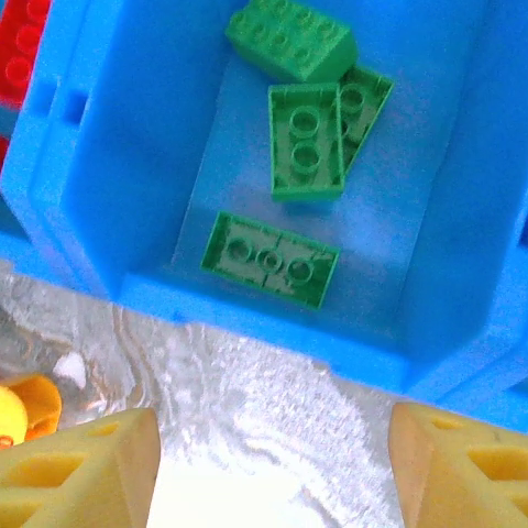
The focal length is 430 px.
### Which way — left or right — should the gripper slide to line up with the reds located at column 15, row 39?
A. right
B. left
B

### If the green bin located at column 411, row 198 were slid to the reds located at column 15, row 39, which way would it move in the image, down or up?
A. down
B. up
B

### If you use the reds located at column 15, row 39 as a reference, is the green bin located at column 411, row 198 on the left or the right in the photo?
A. right
B. left
A

### Will the fingertips go beyond the reds located at column 15, row 39 if the gripper is pushed forward 0.088 m?
A. No
B. Yes
A

